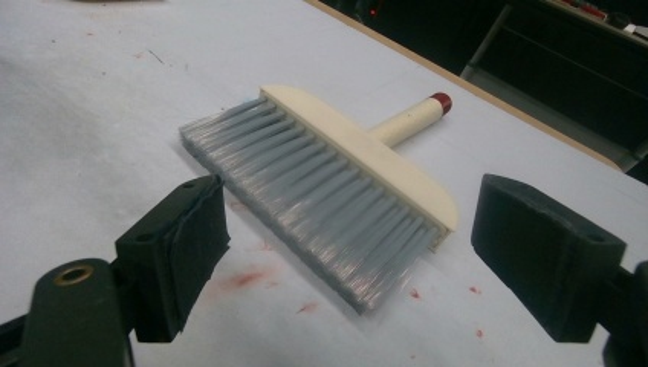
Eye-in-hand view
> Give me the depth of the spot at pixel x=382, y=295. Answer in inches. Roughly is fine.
6
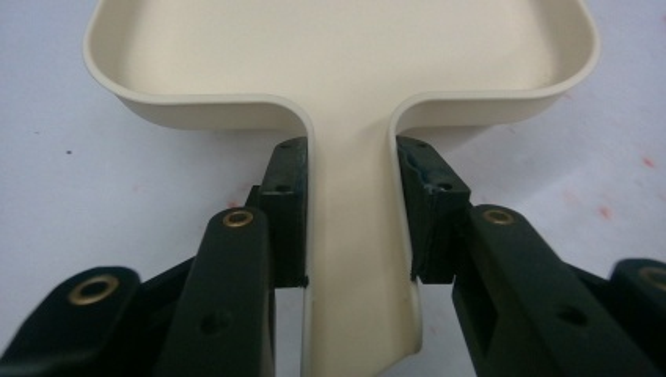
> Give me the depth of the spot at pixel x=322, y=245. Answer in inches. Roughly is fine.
4
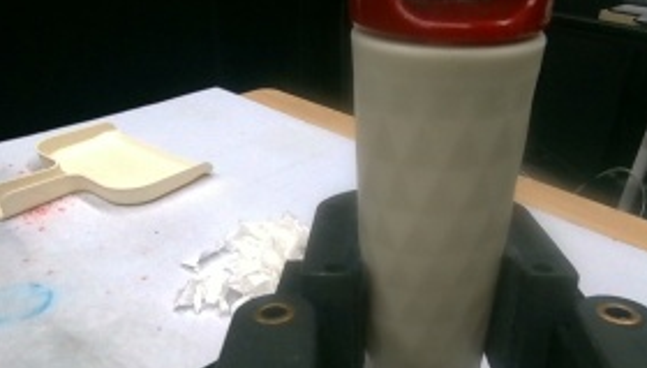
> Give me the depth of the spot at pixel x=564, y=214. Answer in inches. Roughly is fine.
20
